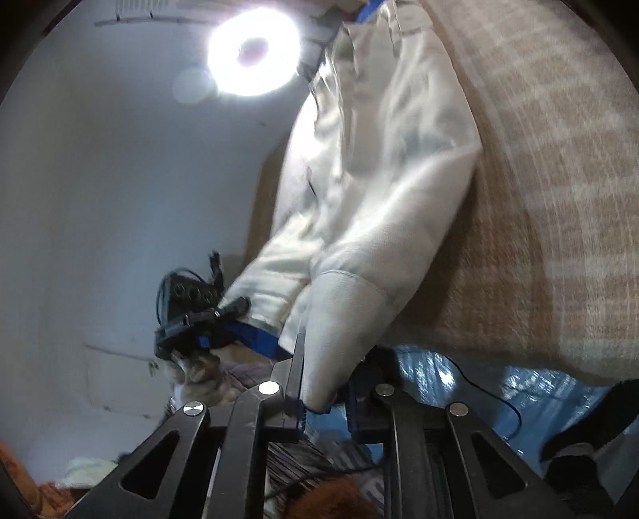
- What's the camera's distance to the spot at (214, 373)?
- 0.304 meters
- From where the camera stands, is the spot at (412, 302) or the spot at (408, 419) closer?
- The spot at (408, 419)
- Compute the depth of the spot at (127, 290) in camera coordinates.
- 1.904 meters
